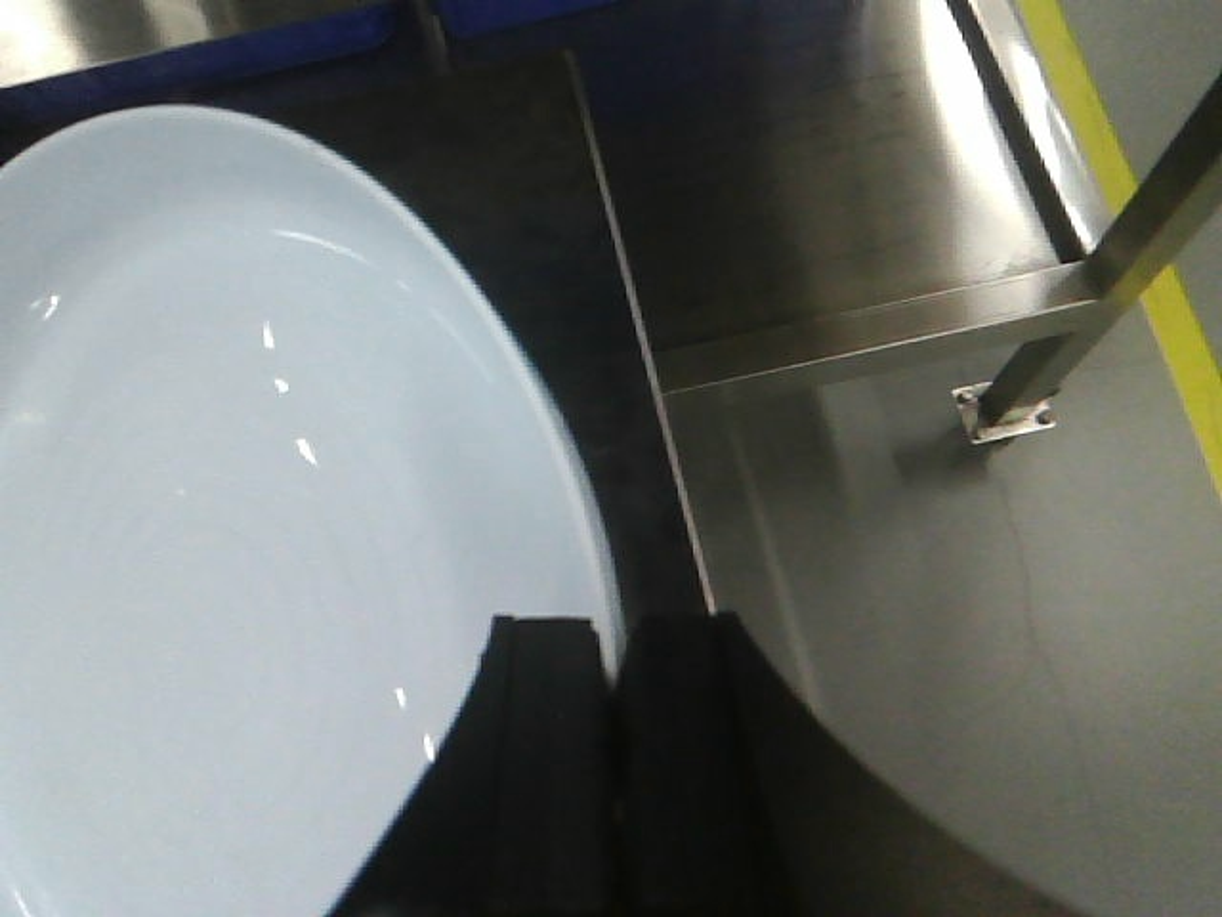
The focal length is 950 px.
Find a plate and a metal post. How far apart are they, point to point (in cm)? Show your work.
Plate: pixel (291, 463), depth ≈ 18.1 cm
Metal post: pixel (1177, 199), depth ≈ 66.9 cm
Gap in the image plane ≈ 48.5 cm
Depth gap = 66.9 - 18.1 = 48.8 cm
Straight-line distance = √(gap in the image plane² + depth gap²) = √(48.5² + 48.8²) = 68.8 cm
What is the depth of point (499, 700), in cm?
9.6
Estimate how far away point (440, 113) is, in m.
0.409
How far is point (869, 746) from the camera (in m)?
1.039
